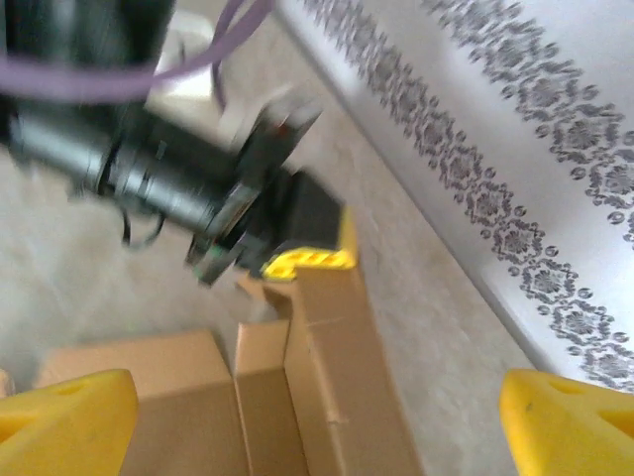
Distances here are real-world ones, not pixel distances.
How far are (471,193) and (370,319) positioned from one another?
341 mm

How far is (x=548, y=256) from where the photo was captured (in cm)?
47.0

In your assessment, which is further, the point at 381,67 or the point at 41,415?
the point at 381,67

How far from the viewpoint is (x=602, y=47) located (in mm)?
374

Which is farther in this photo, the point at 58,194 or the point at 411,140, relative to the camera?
the point at 411,140

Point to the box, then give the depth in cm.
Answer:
(198,397), 31.9 cm

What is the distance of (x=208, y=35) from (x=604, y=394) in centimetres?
54.0

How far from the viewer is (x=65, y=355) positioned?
29.4cm

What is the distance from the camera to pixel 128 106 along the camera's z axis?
0.591ft

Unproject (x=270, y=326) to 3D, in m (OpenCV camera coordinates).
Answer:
(-0.040, 0.074, 0.341)

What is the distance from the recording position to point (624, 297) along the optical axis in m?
0.424

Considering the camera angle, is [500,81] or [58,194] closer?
[58,194]

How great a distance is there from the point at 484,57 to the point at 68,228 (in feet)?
1.571

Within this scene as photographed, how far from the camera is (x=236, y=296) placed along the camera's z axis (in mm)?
376

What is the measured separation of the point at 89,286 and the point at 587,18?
0.523 metres

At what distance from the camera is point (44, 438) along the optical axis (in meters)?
0.063

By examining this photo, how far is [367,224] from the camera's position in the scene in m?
0.495

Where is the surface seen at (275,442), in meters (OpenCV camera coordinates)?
(-0.034, 0.166, 0.321)
